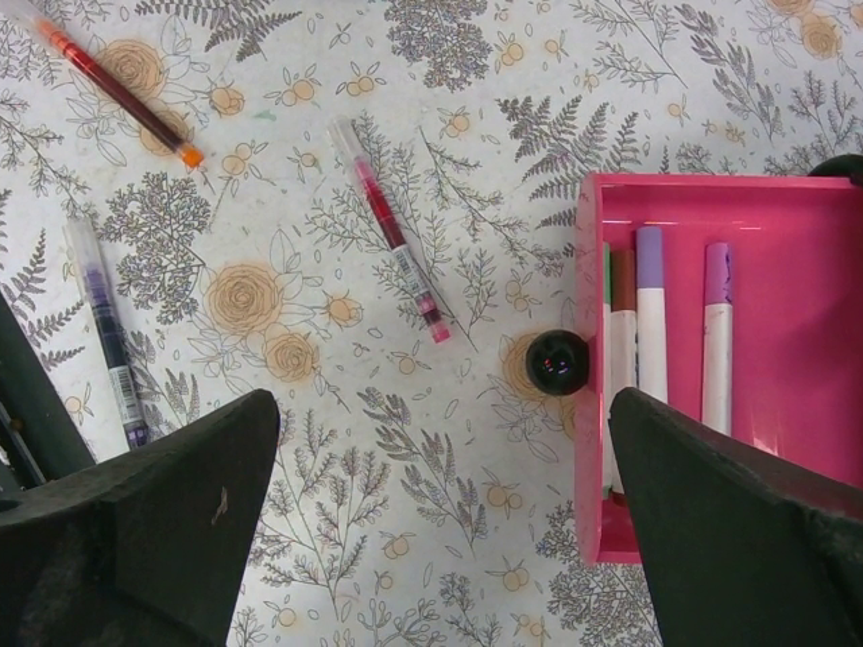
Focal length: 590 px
### To reach the purple pen at (81, 235) from the image centre, should the gripper move away from or towards the image's left edge?
Towards

### Splitting the image down the middle and listing items per half, on which half's list, left or right, does the purple pen at (81, 235) appear?
Left

### If the red pen at (343, 135) were removed, would the number of items to the left of the gripper, from the camera's view, go down?
Yes

### Which of the red pen at (343, 135) or the purple pen at (81, 235) has the larger y coordinate if y increases upward in the image?
The red pen

